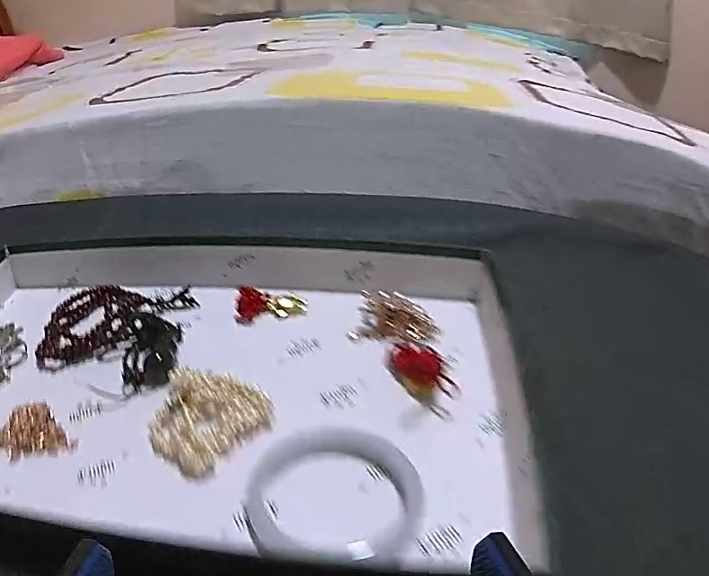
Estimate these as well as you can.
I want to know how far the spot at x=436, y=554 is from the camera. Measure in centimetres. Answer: 19 centimetres from the camera.
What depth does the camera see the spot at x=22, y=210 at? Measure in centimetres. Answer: Roughly 52 centimetres.
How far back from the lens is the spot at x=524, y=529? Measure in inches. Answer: Approximately 7 inches.
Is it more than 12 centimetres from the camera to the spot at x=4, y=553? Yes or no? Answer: Yes
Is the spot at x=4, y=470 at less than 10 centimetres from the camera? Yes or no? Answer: No
